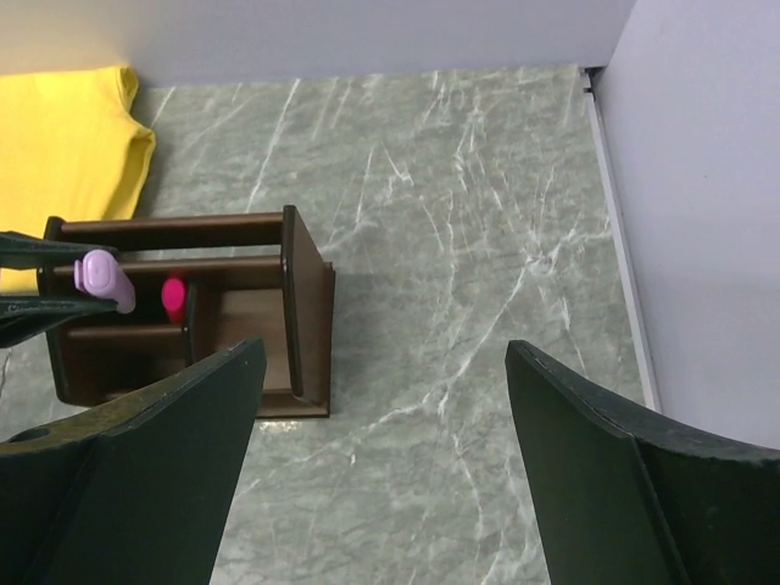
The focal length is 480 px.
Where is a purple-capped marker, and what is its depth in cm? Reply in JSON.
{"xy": [99, 277], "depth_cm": 24.3}
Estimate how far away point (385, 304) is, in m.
0.46
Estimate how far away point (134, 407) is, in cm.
8.9
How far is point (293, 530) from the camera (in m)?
0.40
